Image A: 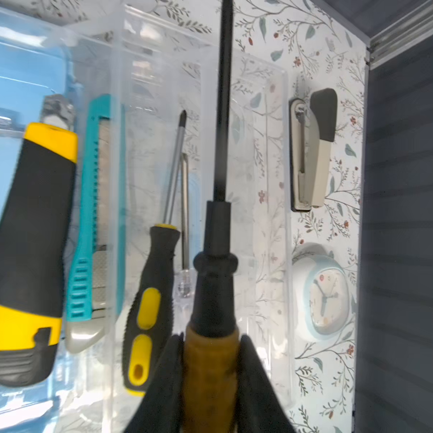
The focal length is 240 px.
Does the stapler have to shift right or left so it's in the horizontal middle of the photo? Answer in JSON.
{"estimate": "left"}
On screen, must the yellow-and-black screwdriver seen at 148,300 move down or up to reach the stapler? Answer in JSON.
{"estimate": "up"}
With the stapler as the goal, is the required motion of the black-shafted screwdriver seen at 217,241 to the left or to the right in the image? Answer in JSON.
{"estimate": "right"}
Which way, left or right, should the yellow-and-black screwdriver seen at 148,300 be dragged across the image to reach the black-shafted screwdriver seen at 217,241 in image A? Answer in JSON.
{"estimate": "right"}
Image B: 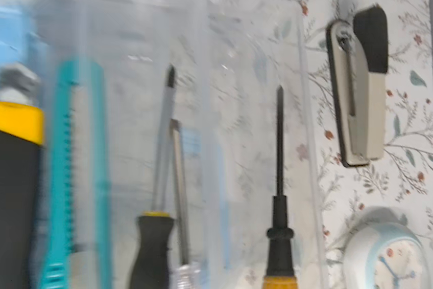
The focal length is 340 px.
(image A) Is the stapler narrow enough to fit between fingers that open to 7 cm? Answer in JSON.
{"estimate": true}
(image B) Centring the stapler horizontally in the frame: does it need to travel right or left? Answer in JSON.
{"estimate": "left"}
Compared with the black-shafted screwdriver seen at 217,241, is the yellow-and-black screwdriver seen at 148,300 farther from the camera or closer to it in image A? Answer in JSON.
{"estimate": "farther"}
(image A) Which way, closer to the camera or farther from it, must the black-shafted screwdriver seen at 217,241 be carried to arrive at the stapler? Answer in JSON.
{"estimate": "farther"}
